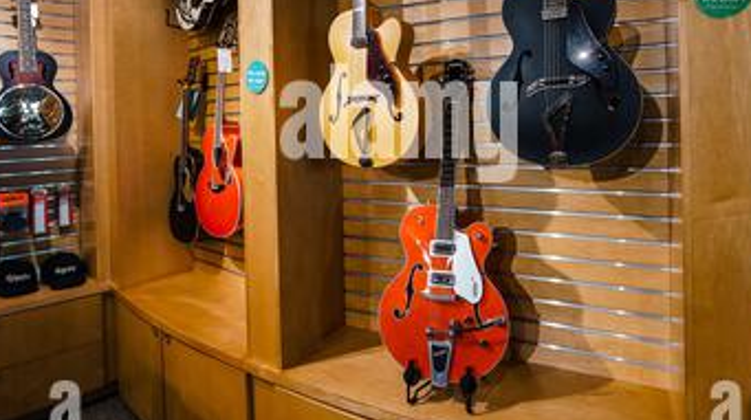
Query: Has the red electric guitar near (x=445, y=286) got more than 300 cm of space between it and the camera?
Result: No
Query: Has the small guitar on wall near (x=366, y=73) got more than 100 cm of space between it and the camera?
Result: Yes
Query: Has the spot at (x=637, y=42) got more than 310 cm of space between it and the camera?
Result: No
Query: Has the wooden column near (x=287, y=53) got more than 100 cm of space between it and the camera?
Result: Yes
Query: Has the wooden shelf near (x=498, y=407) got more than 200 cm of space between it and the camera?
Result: No
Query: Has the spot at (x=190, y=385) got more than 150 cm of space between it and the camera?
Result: Yes
